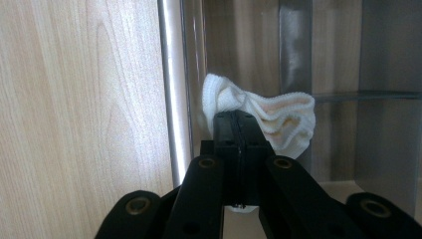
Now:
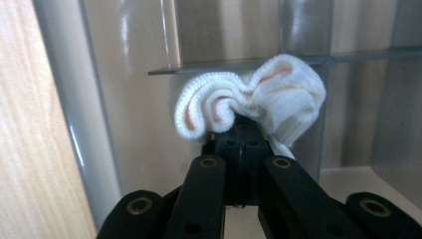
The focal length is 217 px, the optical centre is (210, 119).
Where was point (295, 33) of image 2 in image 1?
[289, 80]
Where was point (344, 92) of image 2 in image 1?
[328, 122]
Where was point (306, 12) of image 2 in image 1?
[296, 66]
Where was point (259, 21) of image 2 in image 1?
[264, 72]
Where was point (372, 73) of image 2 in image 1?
[347, 108]
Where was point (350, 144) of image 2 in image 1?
[336, 163]
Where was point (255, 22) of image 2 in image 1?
[261, 72]
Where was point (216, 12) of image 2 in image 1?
[234, 65]
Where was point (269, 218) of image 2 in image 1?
on the gripper
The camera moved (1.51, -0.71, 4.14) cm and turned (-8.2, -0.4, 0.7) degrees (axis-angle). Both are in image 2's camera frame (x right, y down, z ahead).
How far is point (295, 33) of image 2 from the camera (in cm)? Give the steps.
Match in image 1: (289, 80)
Lens distortion: small
Without the rotation = (289, 80) rotated by (8.2, 0.4, -0.7) degrees = (293, 46)
Disparity in y = 46 - 33 = 13 px
Pixels from centre = 46 - 119 = -73 px
Depth = (focal length × move down - pixels from centre × move ahead) / disparity = (217 × (-0.71) - (-73) × 4.14) / 13 = (-154.07 - (-302.22)) / 13 = 148.15 / 13 = 11.4 cm
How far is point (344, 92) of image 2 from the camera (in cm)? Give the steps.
Match in image 1: (328, 122)
Lens distortion: small
Without the rotation = (328, 122) rotated by (8.2, 0.4, -0.7) degrees = (331, 89)
Disparity in x = 331 - 344 = -13 px
Pixels from centre = 331 - 210 = 121 px
Depth = (focal length × move right - pixels from centre × move ahead) / disparity = (217 × 1.51 - 121 × 4.14) / (-13) = (327.67 - 500.94) / (-13) = -173.27 / (-13) = 13.3 cm
